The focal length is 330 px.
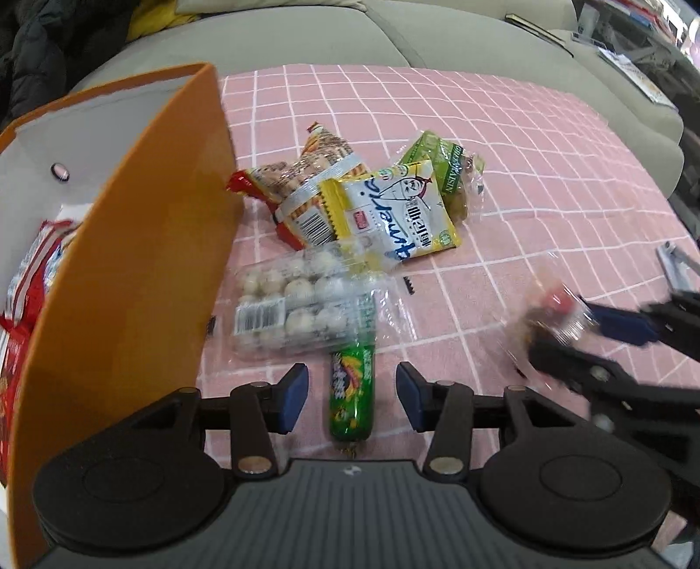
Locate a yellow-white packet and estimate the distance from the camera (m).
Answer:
[394, 219], 0.194 m

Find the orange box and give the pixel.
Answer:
(131, 285)

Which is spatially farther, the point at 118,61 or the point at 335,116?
the point at 118,61

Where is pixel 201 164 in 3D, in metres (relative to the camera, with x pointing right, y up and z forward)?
(-0.076, 0.065, 0.145)

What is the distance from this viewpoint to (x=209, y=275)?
0.175 meters

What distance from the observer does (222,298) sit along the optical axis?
190mm

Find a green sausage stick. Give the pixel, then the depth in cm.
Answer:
(352, 394), 15.0 cm

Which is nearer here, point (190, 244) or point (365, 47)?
point (190, 244)

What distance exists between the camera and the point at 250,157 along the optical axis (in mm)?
252

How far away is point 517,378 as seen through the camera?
0.178m

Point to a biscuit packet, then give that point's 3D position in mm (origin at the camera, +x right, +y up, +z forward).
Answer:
(302, 188), at (-28, 59, 180)

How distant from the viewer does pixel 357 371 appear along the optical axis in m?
0.156

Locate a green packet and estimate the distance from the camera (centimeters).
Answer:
(446, 166), 21.3 centimeters

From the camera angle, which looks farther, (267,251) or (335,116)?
(335,116)

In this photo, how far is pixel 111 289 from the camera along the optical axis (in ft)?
0.288

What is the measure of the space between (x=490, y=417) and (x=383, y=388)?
0.089 m

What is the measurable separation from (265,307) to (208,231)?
0.177ft

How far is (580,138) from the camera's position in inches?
13.54

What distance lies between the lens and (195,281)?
0.511 feet

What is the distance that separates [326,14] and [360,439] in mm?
746

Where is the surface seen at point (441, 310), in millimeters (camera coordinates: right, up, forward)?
(56, -12, 198)

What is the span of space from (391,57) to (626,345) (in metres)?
0.509
